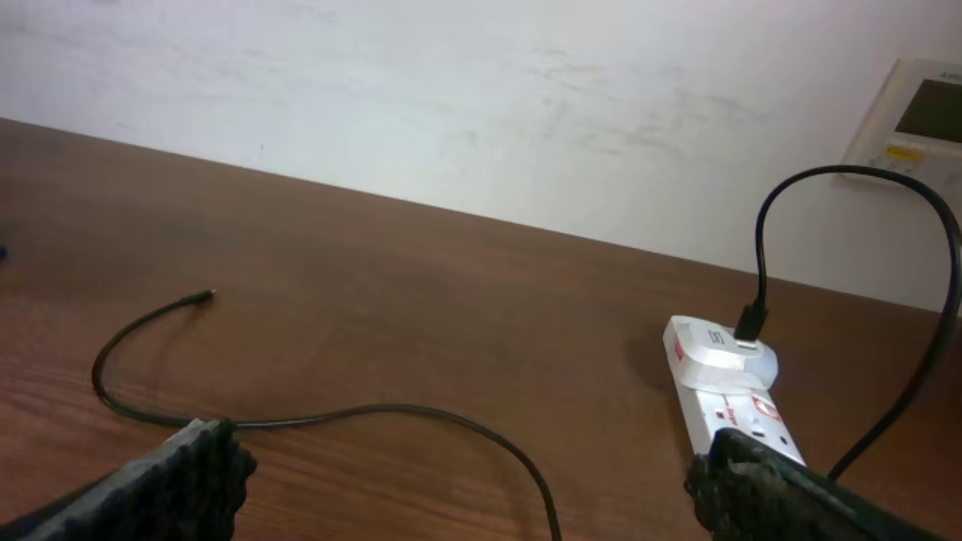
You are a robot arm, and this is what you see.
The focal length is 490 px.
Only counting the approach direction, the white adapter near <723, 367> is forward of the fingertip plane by 0.21 metres.
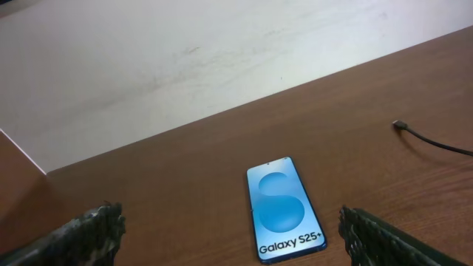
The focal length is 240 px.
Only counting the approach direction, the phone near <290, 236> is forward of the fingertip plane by 0.12 metres.
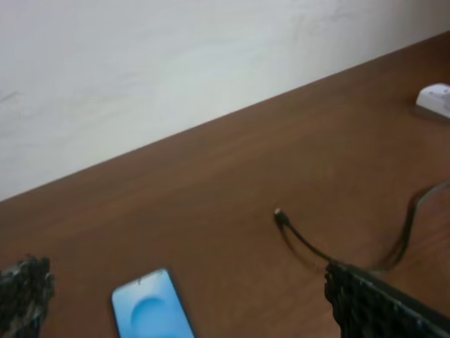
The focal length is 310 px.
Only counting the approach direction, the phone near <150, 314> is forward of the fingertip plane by 0.16 metres.
